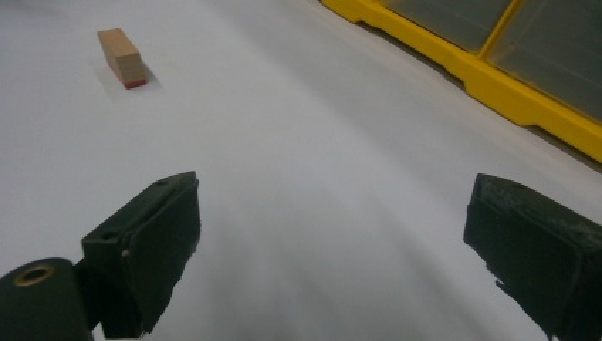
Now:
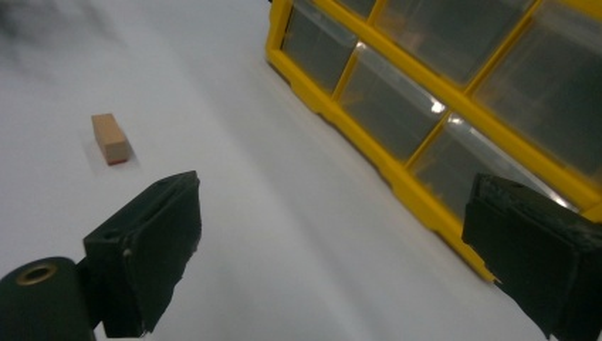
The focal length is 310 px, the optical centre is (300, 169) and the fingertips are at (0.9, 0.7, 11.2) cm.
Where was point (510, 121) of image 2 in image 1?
out of view
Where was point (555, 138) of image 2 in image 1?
out of view
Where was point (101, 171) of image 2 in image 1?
[119, 95]
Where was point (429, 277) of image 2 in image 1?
[537, 176]
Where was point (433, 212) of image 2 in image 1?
[529, 100]
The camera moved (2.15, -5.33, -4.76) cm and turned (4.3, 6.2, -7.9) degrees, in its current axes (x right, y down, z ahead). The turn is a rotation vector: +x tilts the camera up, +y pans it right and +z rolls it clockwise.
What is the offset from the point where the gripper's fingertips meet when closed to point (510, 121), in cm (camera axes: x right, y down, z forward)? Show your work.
Same point in image 1: out of view, so can't triangulate
Depth ≈ 24.4 cm
Right of the camera ≈ 16.7 cm
Down from the camera ≈ -3.9 cm
Offset = (right, down, depth) − fingertips = (16.7, -3.9, 24.4) − (0.9, 0.7, 11.2) = (15.8, -4.6, 13.2) cm
Between the fingers? no
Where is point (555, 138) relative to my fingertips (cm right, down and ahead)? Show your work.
Same point in image 1: out of view, so can't triangulate
Depth ≈ 22.6 cm
Right of the camera ≈ 18.9 cm
Down from the camera ≈ -2.3 cm
Offset = (right, down, depth) − fingertips = (18.9, -2.3, 22.6) − (0.9, 0.7, 11.2) = (18.0, -3.0, 11.4) cm
Between the fingers? no
